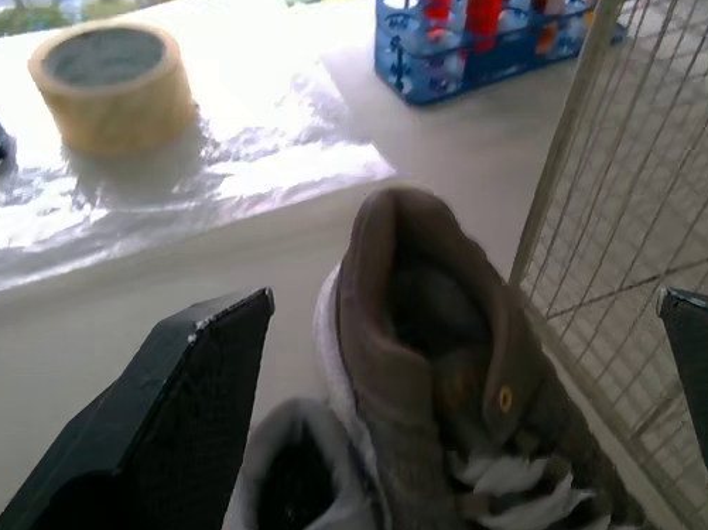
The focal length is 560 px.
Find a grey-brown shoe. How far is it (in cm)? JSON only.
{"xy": [506, 506], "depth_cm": 18.5}
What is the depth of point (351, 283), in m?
0.220
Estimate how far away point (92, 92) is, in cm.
34.4
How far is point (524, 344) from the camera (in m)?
0.215
